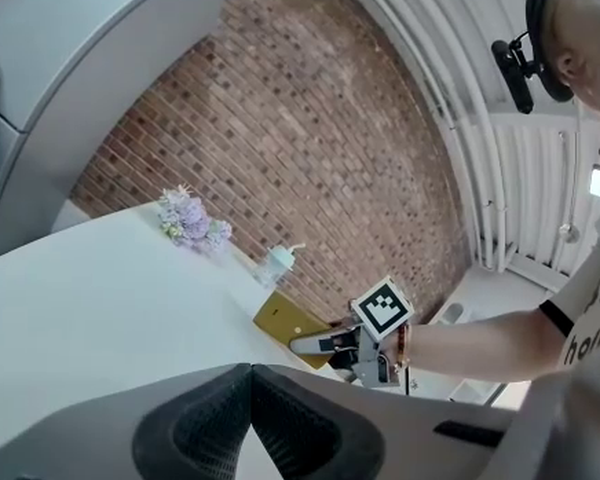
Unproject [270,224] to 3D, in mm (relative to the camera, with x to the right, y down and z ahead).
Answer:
(-169, -90, 1204)

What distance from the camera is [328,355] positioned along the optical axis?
0.331 meters

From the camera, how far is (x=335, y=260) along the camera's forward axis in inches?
58.99

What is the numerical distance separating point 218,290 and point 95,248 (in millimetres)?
224

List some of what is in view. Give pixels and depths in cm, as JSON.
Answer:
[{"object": "calculator", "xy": [288, 319], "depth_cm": 35.1}]

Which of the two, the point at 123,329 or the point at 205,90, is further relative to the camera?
the point at 205,90

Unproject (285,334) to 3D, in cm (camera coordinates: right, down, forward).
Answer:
(-2.1, 16.9, 34.9)

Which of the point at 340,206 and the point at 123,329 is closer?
the point at 123,329

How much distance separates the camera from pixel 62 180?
0.500 meters

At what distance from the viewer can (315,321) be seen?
0.346 m

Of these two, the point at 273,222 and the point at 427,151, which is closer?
the point at 273,222

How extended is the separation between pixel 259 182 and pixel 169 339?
3.420 feet

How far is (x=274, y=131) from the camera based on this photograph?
42.04 inches

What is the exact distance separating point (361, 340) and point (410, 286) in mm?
2071

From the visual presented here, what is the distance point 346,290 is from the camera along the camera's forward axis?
5.387 ft

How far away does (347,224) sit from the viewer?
57.20 inches

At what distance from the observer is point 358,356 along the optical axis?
30.6 cm

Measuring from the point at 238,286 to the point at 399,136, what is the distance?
158.5 centimetres
